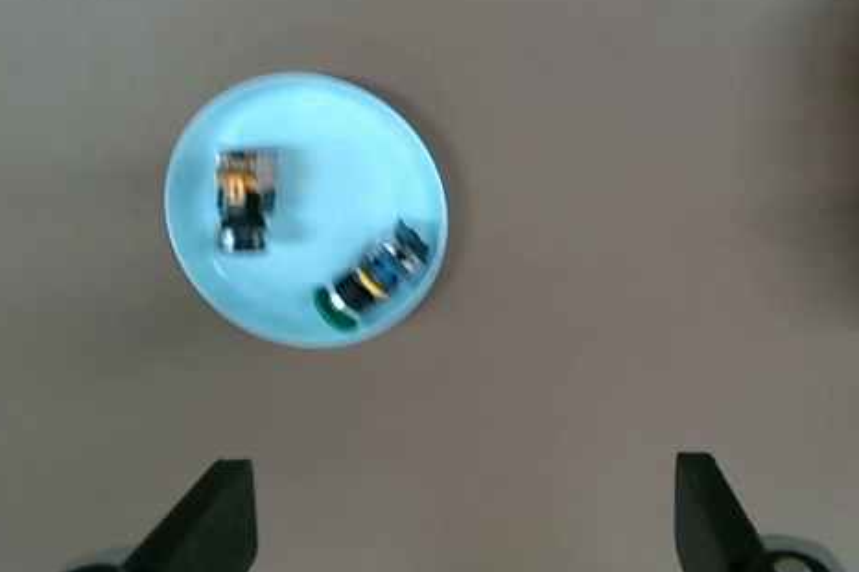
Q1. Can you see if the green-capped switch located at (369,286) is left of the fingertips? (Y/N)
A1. Y

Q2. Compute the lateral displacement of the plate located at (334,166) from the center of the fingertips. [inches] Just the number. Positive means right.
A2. -4.4

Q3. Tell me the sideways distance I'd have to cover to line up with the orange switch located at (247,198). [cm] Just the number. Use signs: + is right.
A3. -15.8

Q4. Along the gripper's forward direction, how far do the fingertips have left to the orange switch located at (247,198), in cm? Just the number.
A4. 28.8

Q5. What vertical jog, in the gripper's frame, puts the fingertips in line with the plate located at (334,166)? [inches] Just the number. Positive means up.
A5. 2.3

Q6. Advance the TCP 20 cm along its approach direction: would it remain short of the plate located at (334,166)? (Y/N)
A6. Y

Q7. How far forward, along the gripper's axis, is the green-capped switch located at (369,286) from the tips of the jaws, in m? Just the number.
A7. 0.299

